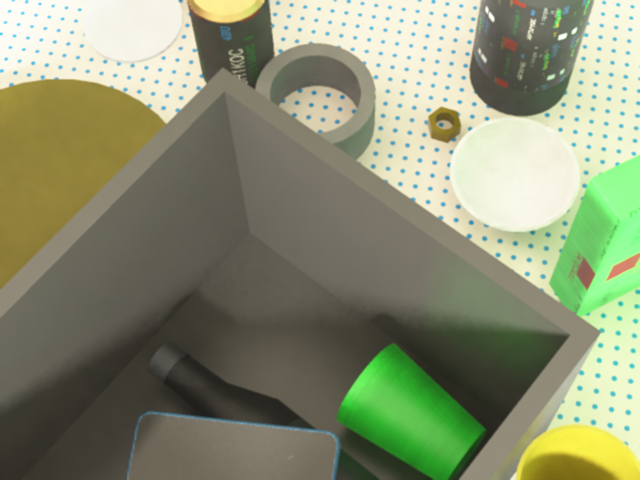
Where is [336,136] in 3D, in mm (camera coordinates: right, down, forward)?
(13, -85, 948)

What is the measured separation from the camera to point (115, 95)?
1.01 metres

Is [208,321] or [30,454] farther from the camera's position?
[208,321]

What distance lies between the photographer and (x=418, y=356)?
2.987 feet

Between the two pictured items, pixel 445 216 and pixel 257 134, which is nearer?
pixel 257 134

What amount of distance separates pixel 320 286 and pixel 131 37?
11.74 inches

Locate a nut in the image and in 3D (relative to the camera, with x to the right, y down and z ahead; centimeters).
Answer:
[444, 116], at (10.7, -10.7, 100.2)

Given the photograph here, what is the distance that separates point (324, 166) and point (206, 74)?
0.952 ft

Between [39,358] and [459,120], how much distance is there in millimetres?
415

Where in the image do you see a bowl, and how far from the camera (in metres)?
(515, 174), 0.979 metres

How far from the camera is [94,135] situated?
100.2 cm

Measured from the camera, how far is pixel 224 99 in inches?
30.48

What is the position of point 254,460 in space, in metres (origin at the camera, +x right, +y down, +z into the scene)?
(-0.046, 0.154, 0.813)

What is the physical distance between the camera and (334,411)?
896 mm

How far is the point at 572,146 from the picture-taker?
0.99 m

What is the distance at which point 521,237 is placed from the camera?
959 millimetres

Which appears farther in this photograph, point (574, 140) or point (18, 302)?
point (574, 140)

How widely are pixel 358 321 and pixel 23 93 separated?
35.8cm

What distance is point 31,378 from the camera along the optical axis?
788mm
